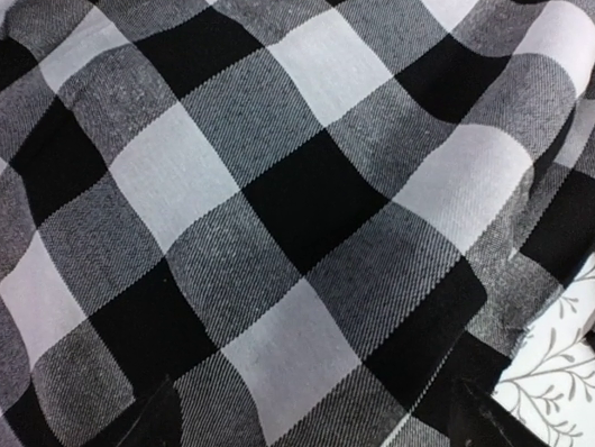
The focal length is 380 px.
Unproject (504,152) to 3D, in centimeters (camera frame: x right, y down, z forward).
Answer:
(6.3, -2.2, 10.4)

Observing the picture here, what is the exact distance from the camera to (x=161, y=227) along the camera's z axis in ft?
0.455

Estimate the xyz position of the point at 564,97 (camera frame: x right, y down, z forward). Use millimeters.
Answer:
(93, -44, 106)

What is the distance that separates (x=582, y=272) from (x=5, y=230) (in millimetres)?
265

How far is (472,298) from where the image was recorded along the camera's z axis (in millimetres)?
100

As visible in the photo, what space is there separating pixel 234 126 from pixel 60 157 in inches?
2.97

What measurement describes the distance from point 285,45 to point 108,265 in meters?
0.113

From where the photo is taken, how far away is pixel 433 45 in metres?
0.151

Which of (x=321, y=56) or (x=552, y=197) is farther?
(x=321, y=56)

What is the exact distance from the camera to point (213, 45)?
144mm

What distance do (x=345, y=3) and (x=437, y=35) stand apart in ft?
0.146

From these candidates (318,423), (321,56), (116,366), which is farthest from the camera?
(321,56)

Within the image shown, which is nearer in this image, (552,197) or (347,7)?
(552,197)

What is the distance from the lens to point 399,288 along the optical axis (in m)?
0.104

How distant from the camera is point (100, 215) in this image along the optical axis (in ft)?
0.449

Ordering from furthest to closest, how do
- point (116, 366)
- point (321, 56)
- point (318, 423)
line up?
point (321, 56)
point (116, 366)
point (318, 423)

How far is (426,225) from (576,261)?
0.072 metres

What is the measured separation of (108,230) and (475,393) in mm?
135

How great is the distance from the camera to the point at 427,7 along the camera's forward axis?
151 millimetres

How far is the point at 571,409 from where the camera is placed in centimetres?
14.0

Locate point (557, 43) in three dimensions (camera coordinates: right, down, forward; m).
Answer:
(0.098, -0.068, 0.111)

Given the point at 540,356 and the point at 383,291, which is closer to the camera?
the point at 383,291

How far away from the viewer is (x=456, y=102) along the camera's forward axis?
0.139 m
